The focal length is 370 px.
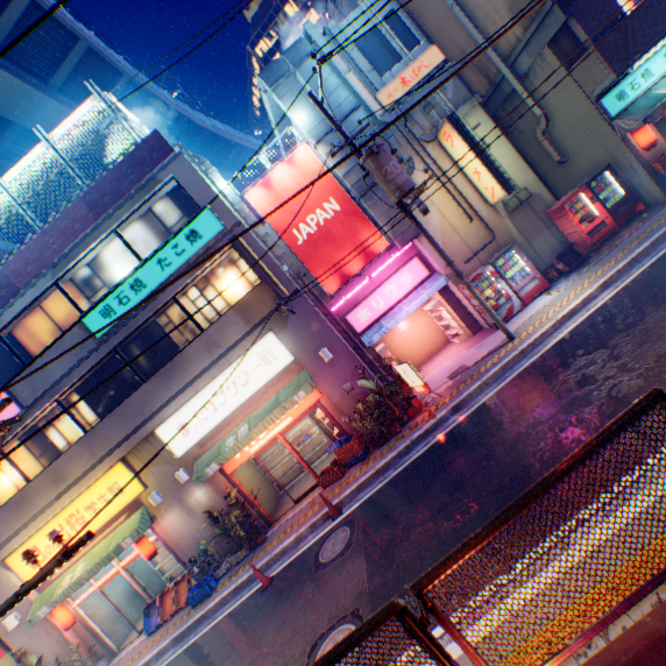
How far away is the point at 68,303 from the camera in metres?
13.5

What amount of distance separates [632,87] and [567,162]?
2.97 meters

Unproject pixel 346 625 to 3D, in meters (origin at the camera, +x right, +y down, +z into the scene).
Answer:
(0.25, 5.36, 6.74)

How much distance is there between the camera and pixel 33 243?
12.8 m

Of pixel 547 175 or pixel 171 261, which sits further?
pixel 547 175

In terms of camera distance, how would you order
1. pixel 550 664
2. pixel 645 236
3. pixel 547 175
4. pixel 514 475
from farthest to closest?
pixel 547 175 > pixel 645 236 > pixel 514 475 > pixel 550 664

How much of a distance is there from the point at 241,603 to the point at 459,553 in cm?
1041

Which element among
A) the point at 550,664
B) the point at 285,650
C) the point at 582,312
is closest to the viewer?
the point at 550,664

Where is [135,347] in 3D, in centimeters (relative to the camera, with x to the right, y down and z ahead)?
(-711, 53, 1356)

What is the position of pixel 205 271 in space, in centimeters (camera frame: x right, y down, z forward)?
(-436, -209, 1288)

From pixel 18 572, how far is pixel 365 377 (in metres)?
14.3

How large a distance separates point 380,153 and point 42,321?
1298cm

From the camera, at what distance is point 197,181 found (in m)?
12.6

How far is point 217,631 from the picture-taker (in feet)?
33.2

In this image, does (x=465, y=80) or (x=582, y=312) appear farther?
(x=465, y=80)

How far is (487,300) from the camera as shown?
1387 cm

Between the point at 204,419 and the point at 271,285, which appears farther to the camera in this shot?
the point at 204,419

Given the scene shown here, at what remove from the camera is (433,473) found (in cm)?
896

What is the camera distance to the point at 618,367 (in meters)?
7.32

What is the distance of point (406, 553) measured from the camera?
721cm

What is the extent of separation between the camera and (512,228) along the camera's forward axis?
14275 mm

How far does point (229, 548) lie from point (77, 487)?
5766mm

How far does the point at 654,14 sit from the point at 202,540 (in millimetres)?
22112
